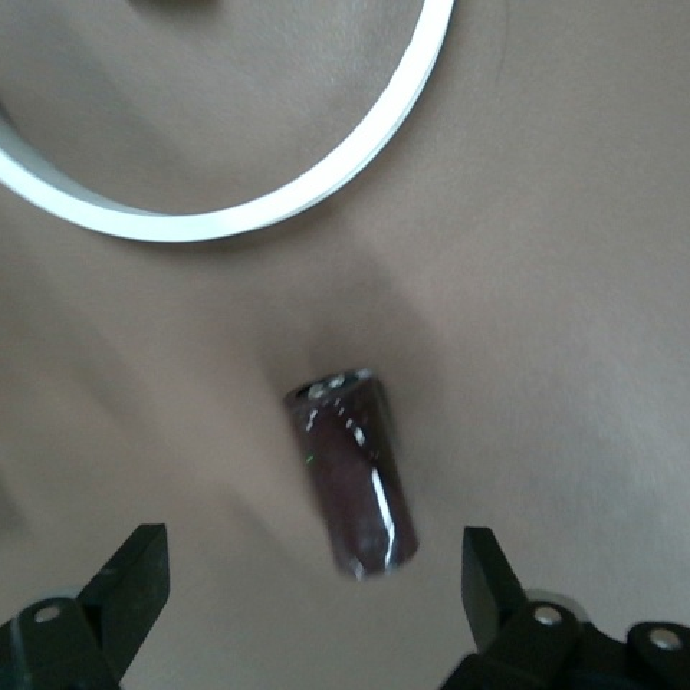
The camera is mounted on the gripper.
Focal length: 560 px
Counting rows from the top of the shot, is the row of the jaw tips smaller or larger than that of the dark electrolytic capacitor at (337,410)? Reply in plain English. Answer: The row number is larger for the jaw tips.
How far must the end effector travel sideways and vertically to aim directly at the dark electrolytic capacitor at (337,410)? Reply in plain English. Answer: 0.6 centimeters right and 4.3 centimeters up should do it.
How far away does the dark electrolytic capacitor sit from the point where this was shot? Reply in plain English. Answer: About 17.1 centimeters.
